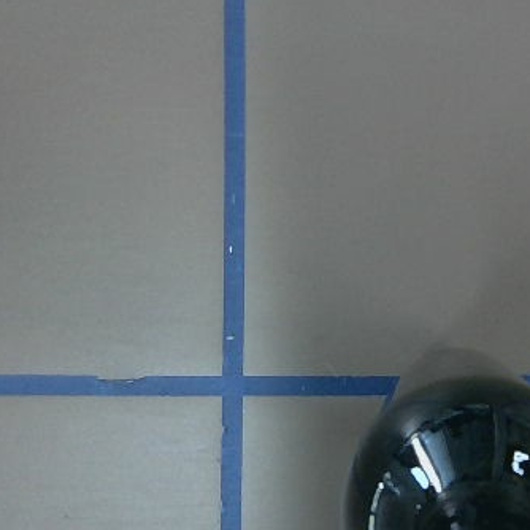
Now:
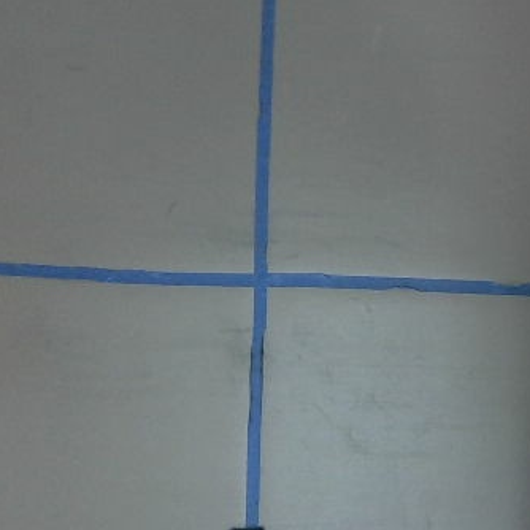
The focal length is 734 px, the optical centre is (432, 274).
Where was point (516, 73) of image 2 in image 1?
[115, 57]
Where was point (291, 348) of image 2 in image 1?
out of view
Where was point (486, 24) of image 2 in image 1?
out of view
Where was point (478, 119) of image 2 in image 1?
[58, 128]
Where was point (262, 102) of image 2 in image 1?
out of view
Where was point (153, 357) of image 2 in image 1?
out of view
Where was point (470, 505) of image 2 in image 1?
out of view
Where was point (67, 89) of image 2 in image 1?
out of view
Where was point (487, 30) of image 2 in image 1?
out of view
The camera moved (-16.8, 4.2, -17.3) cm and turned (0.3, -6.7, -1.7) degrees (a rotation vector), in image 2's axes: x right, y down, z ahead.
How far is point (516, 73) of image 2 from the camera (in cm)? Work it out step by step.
Match in image 1: (115, 57)
Lens distortion: small
With the camera's turn undone = (115, 57) rotated by (-0.3, 6.7, 1.7) degrees = (219, 62)
Shift in x = 219 - 516 = -297 px
Pixels from centre = 219 - 432 = -213 px
Depth = (focal length * move right - pixels from centre * move ahead) / shift = (734 * (-16.8) - (-213) * (-17.3)) / (-297) = (-12331.2 - 3684.9) / (-297) = -16016.1 / (-297) = 53.9 cm
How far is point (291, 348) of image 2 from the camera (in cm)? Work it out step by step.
Match in image 1: out of view, so can't triangulate
Depth by eye ≈ 55.5 cm
